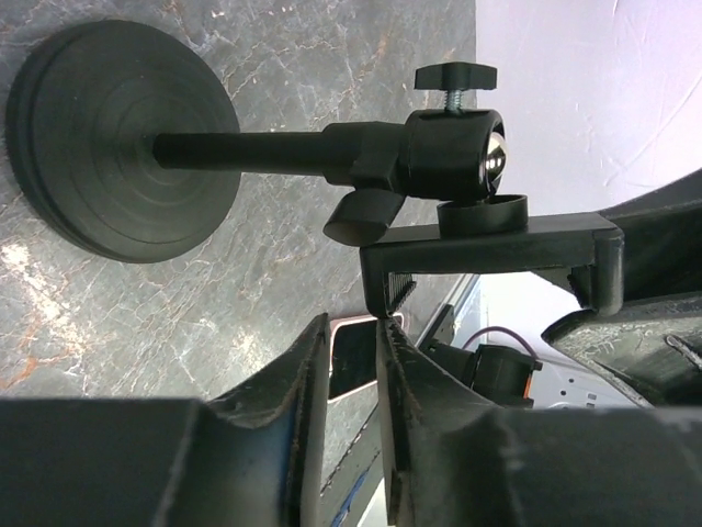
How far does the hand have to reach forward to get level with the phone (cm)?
11.2 cm.

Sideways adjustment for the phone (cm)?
Left: 0.3 cm.

